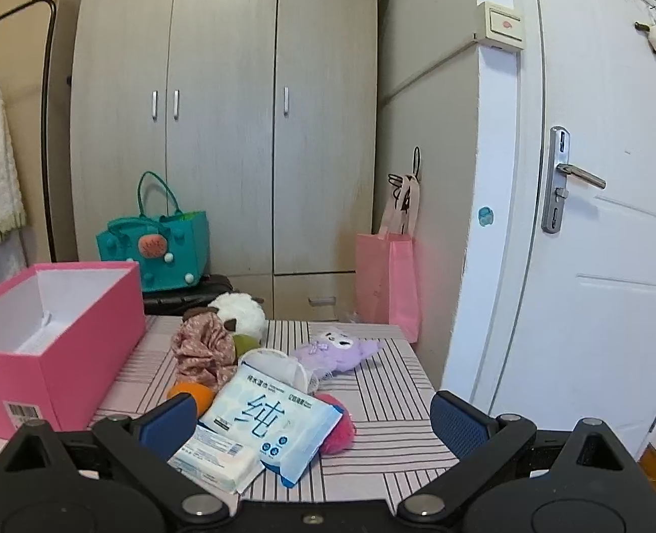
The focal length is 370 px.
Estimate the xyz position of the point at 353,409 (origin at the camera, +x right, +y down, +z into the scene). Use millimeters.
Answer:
(30, 156, 392)

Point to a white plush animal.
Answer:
(241, 311)

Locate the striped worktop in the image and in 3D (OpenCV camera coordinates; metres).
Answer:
(383, 417), at (0.061, 0.161, 0.380)

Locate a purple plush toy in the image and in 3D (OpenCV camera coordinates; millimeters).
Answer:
(337, 352), at (12, 105, 454)

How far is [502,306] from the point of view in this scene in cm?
73.5

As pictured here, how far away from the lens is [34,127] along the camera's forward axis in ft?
3.386

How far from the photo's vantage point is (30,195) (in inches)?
43.29

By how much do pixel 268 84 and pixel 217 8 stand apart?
34.1cm

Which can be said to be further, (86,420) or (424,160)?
(424,160)

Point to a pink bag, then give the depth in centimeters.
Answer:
[388, 281], 90.5 centimeters

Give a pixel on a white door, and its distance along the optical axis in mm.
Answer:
[620, 215], 691 mm

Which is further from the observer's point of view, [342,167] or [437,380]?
[342,167]

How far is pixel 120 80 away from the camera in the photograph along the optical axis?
3.292 feet

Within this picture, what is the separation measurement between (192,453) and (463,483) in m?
0.286

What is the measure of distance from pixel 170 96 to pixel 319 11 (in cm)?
57.7

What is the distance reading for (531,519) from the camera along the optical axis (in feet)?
0.145

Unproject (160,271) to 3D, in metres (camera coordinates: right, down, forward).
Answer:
(-0.487, 0.005, 1.023)

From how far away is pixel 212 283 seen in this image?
113.3cm

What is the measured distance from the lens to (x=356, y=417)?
37.9 cm

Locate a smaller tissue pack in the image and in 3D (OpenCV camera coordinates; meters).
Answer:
[216, 455], at (-0.094, 0.158, 0.279)

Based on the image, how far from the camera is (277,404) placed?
33.2 cm

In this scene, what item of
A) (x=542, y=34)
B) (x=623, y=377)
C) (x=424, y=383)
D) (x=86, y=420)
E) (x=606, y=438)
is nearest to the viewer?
(x=606, y=438)

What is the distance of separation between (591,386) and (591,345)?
13.6cm
